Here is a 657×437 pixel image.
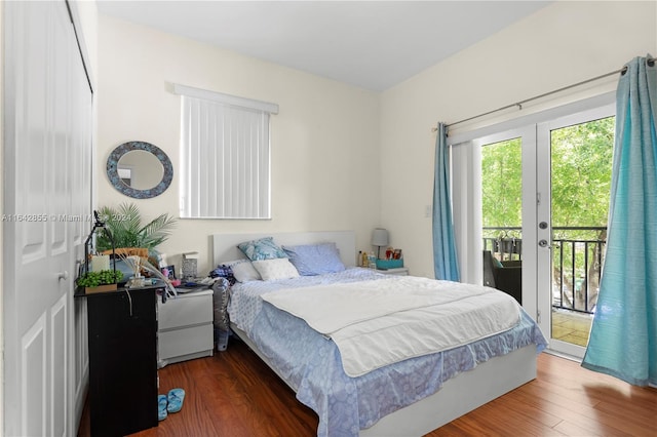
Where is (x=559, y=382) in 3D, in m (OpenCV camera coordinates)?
(1.63, 1.15, 2.32)

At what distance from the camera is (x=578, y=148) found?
9.12 feet

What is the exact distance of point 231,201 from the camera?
355 cm

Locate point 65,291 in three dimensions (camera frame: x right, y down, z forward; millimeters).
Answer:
(-1185, 330, 1481)

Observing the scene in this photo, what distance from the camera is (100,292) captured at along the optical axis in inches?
66.8

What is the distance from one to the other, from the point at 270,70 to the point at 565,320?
392 centimetres

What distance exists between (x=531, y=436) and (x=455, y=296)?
803mm

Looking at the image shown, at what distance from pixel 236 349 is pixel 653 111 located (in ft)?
11.8

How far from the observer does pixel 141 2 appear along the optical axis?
110 inches

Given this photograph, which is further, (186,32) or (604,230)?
(186,32)

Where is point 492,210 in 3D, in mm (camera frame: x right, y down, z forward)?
(1711, -80, 3441)

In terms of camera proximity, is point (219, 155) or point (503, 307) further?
point (219, 155)

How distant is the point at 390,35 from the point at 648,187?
244cm

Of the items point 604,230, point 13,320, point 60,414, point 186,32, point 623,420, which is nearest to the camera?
point 13,320

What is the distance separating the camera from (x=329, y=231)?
165 inches

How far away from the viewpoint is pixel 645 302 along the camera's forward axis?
2.18 m

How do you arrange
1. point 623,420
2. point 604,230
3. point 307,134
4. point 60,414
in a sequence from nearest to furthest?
point 60,414, point 623,420, point 604,230, point 307,134

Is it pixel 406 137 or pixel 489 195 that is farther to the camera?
pixel 406 137

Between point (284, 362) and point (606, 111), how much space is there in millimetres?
3006

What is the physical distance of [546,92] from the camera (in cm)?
283

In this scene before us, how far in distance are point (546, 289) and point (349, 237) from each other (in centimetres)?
218

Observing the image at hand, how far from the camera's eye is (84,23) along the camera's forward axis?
2.13m

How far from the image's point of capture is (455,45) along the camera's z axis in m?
3.44
